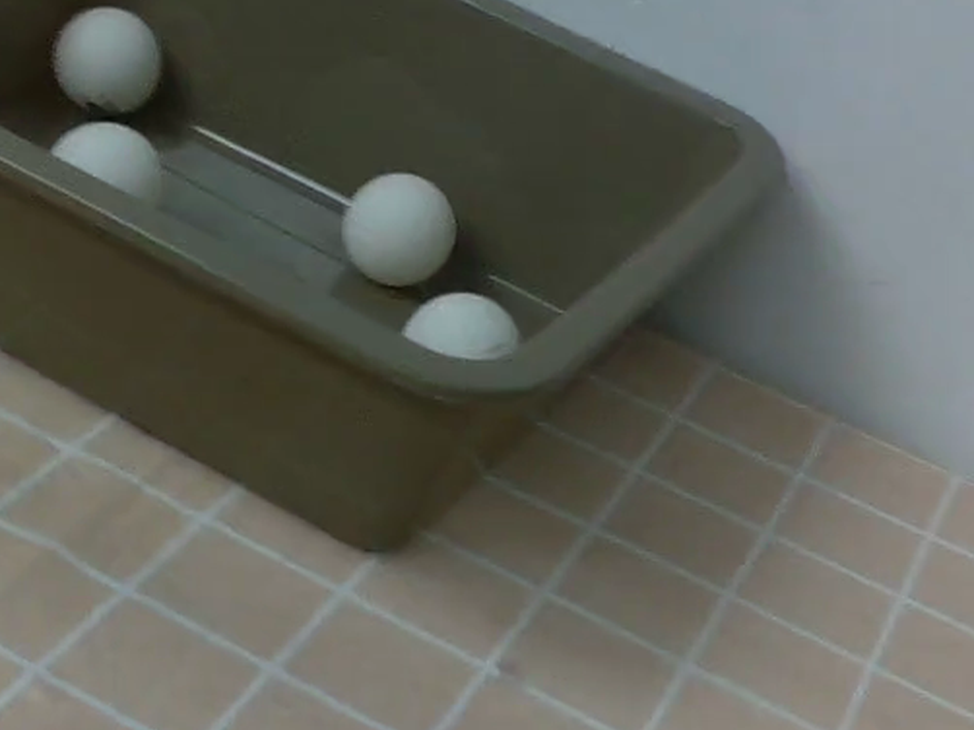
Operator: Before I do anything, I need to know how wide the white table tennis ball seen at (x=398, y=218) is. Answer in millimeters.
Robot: 39
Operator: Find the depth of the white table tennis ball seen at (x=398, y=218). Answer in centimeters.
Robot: 61.7
